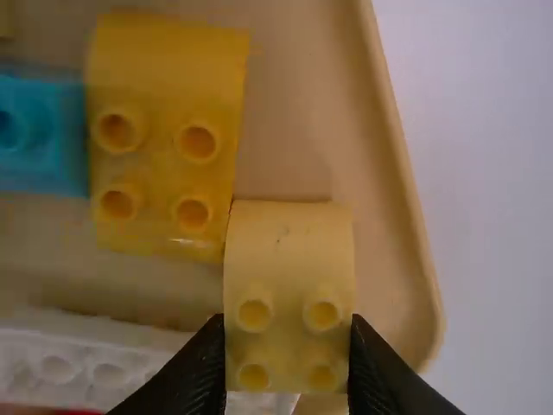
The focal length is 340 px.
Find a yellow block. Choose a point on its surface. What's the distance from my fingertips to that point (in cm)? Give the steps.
Where the fingertips would meet: at (285, 333), depth ≈ 9.5 cm
Yellow block: at (289, 238), depth ≈ 8.4 cm
Ahead = object depth − fingertip depth = 8.4 − 9.5 = -1.1 cm
Right of the fingertips ≈ 0.1 cm
Down from the fingertips ≈ -2.8 cm
Distance = √(ahead² + right² + down²) = √((-1.1)² + 0.1² + (-2.8)²) = 3.0 cm
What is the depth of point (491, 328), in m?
0.134
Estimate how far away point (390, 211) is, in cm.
10.3
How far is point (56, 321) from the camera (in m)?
0.102
